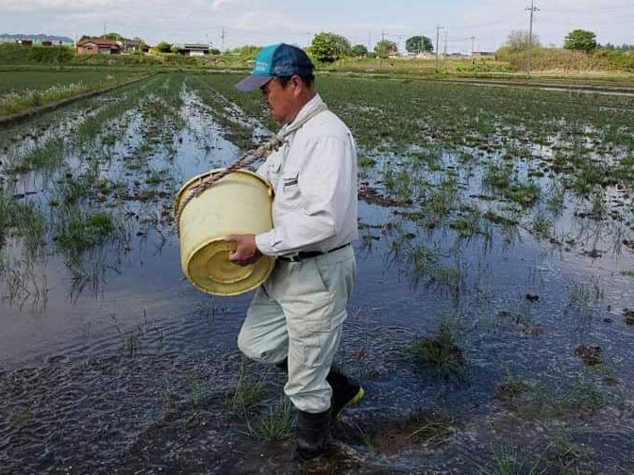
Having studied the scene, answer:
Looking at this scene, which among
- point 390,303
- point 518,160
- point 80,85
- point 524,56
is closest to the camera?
point 390,303

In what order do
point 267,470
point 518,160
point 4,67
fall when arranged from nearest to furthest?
point 267,470
point 518,160
point 4,67

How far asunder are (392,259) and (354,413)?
2.39 metres

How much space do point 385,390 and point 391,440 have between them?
0.42m

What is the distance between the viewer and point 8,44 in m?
71.5

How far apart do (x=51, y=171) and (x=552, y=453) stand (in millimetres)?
7505

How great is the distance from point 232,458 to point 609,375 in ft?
6.58

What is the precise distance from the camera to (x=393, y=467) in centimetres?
257

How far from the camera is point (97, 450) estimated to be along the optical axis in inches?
104

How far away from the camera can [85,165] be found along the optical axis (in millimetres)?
9121

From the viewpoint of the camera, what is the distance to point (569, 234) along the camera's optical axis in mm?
5982

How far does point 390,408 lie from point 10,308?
8.45 ft

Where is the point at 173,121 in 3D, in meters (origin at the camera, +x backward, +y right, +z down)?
(-15.29, -3.45, -2.79)

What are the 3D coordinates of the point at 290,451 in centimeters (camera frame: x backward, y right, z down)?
(-264, -11, 89)

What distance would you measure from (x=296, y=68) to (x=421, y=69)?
2503 inches

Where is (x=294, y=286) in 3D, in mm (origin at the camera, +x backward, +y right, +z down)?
(-2389, -83, 186)

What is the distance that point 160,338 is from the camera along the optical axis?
3697mm

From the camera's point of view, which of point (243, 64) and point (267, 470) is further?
point (243, 64)

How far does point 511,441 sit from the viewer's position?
8.96ft

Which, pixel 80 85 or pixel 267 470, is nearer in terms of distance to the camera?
pixel 267 470

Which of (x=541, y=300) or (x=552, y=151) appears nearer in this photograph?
(x=541, y=300)

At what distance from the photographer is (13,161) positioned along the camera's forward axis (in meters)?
9.06

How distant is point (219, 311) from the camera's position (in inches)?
163
